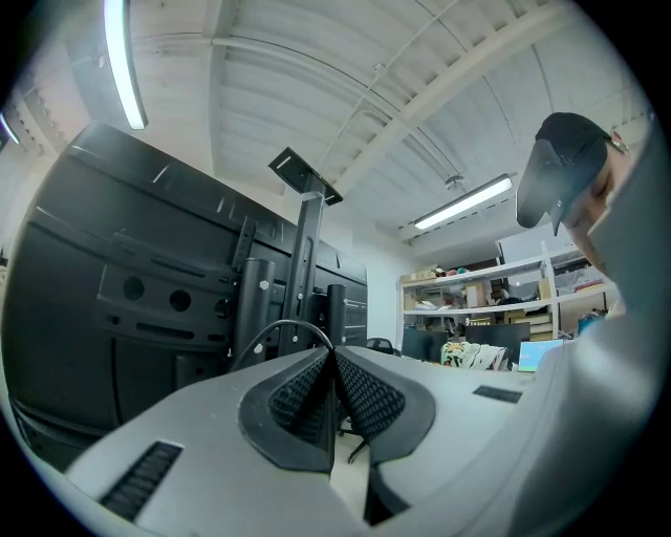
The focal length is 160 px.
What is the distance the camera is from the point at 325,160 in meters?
1.61

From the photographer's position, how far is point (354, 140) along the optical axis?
4.414 feet

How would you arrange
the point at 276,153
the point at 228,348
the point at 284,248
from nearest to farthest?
the point at 228,348, the point at 284,248, the point at 276,153

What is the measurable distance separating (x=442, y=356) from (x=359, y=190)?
6.869ft

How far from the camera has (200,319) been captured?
18.6 centimetres

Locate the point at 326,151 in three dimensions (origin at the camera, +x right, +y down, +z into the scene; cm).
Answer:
(-6.8, -122.5, 148.1)

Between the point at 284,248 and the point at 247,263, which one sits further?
the point at 284,248

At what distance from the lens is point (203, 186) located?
0.29 meters

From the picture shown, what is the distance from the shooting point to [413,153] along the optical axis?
4.589 ft

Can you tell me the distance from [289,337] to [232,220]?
0.30 meters

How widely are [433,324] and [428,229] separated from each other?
186.8 cm

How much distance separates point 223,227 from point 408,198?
244.5 centimetres

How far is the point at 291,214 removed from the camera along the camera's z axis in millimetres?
1747

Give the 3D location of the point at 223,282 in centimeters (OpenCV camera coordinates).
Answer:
(-17.5, 2.7, 22.4)

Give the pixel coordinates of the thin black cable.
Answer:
[278, 323]

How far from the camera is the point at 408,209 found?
2.37 metres

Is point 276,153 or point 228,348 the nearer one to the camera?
point 228,348

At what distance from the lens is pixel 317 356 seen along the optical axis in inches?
3.67
